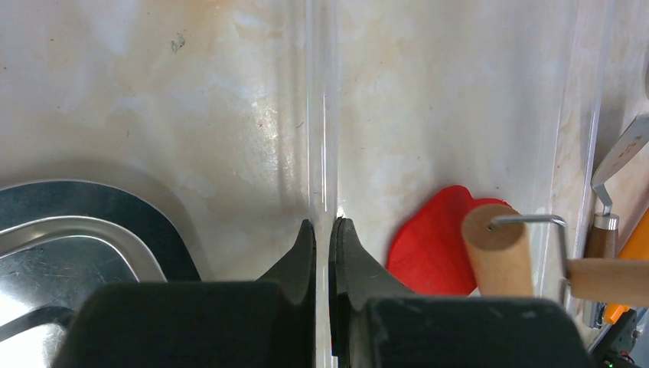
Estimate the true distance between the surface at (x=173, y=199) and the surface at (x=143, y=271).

2.8 centimetres.

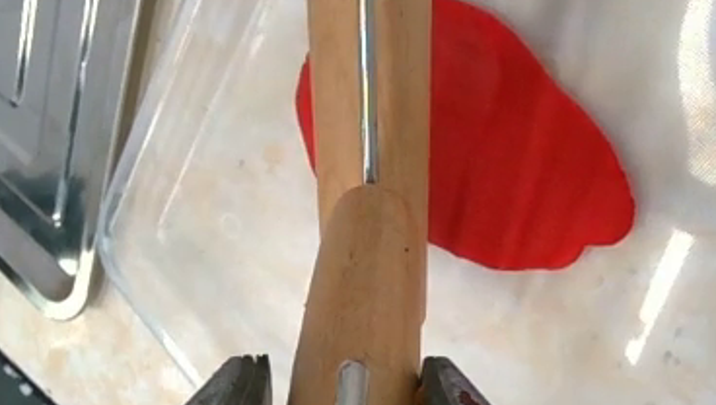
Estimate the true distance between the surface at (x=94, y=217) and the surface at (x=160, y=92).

7.8 centimetres.

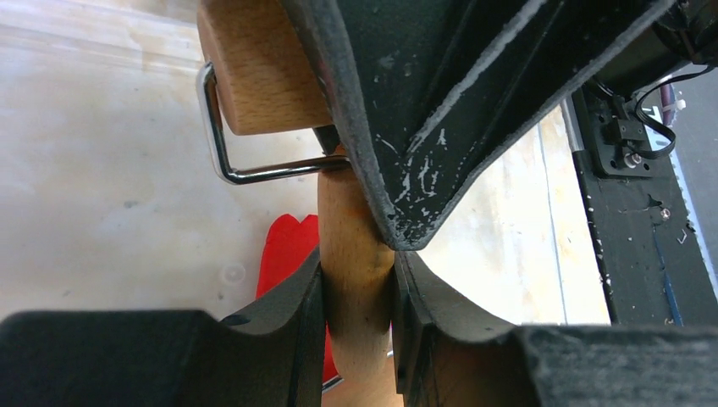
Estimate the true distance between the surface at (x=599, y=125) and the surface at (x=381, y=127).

30.7 centimetres.

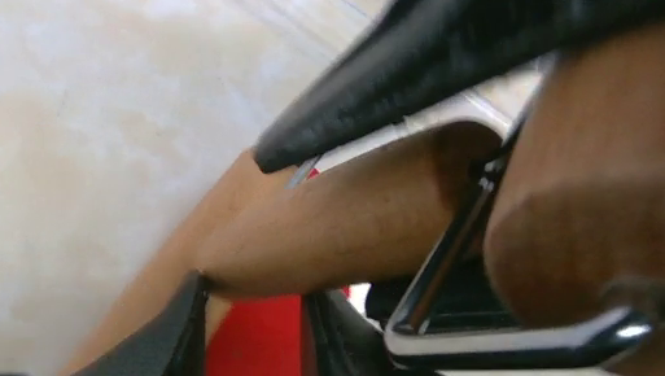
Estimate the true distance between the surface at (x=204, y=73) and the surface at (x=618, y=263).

22.0 centimetres.

